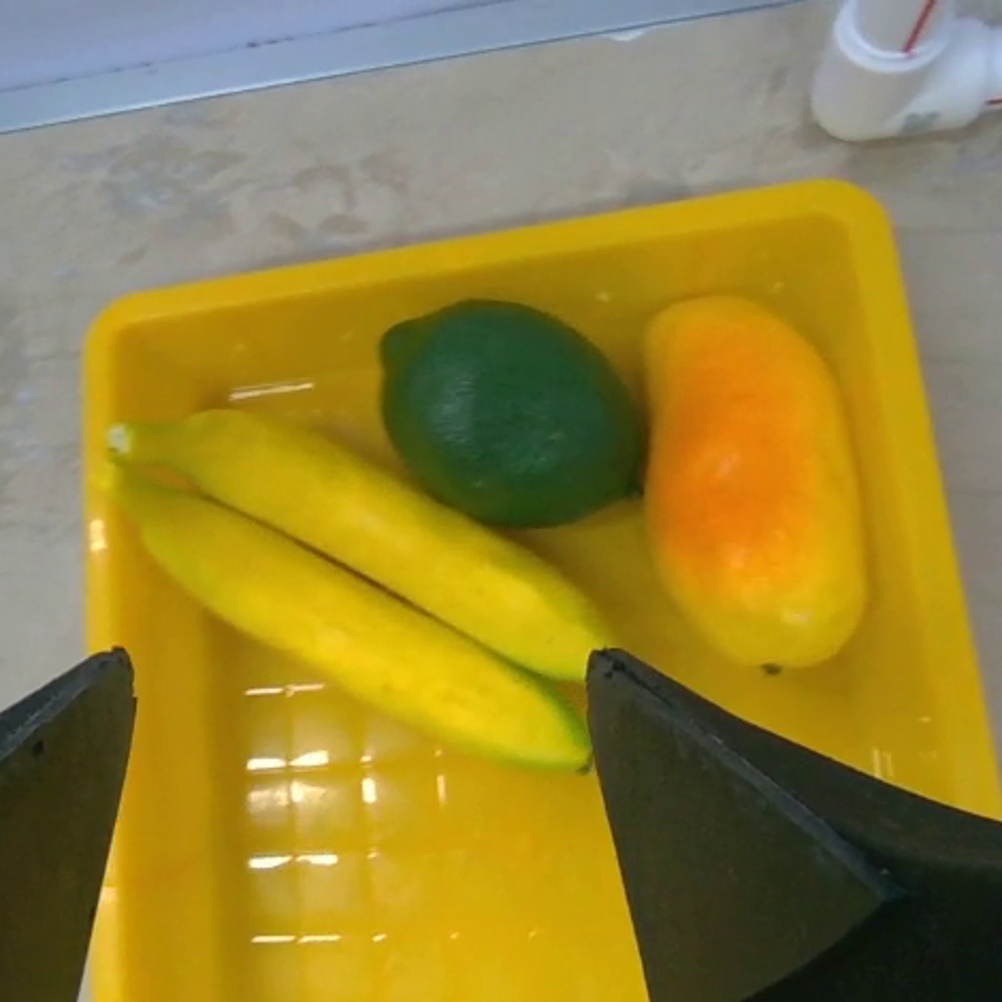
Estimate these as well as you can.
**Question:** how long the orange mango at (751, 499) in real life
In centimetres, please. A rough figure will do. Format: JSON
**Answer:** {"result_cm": 11}

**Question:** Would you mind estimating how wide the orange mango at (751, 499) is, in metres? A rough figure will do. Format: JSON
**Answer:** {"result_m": 0.06}

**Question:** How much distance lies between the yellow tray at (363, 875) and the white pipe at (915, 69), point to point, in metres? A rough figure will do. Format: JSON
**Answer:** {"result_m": 0.31}

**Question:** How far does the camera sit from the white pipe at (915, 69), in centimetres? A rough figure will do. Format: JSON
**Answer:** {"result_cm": 28}

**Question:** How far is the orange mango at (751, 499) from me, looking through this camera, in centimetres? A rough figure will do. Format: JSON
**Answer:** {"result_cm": 26}

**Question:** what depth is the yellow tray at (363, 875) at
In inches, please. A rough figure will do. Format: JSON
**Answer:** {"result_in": 12}

